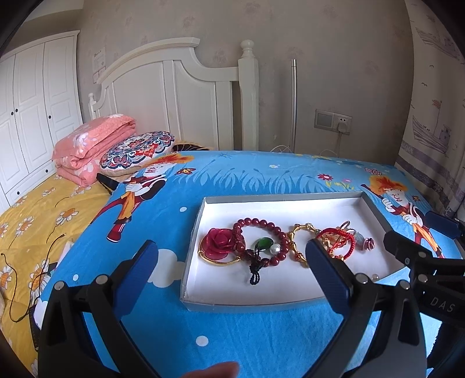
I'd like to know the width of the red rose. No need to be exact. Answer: ~42 mm
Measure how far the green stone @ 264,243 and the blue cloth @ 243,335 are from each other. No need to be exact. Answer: ~124 mm
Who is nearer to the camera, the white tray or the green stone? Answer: The white tray
